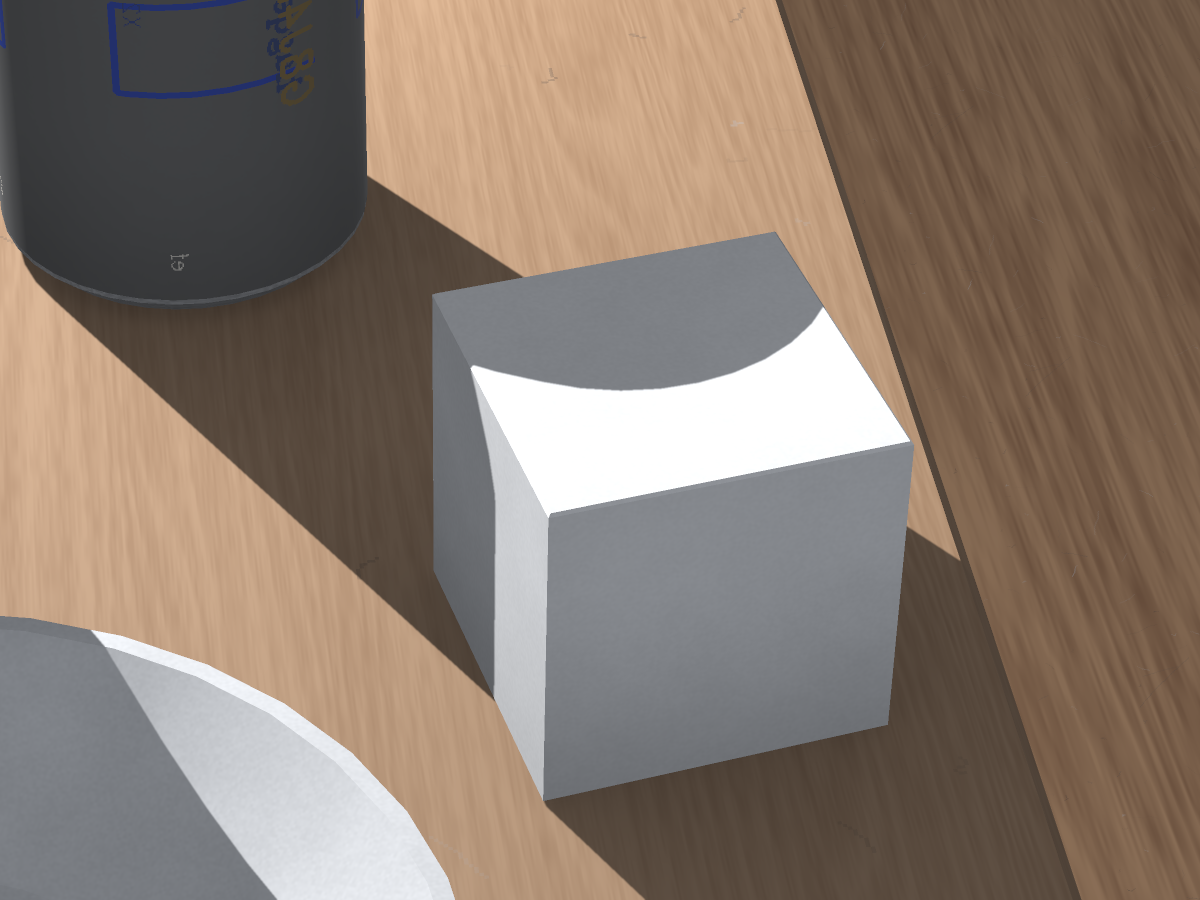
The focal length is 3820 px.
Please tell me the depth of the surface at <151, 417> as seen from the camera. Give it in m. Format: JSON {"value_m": 0.650}
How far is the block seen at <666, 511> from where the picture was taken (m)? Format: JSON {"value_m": 0.550}
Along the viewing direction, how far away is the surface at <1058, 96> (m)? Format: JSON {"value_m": 2.464}
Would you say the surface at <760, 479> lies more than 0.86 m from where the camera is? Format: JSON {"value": false}
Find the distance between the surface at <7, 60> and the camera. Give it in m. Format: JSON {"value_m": 0.653}
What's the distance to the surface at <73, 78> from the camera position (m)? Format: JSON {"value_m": 0.643}
